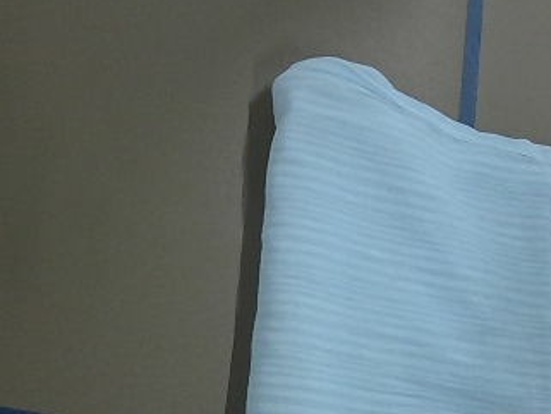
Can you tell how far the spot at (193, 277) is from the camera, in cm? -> 33.5 cm
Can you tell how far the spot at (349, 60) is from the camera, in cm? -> 39.5 cm
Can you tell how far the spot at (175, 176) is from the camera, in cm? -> 34.5 cm
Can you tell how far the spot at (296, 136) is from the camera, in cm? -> 36.2 cm
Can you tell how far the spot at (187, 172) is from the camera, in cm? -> 34.7 cm
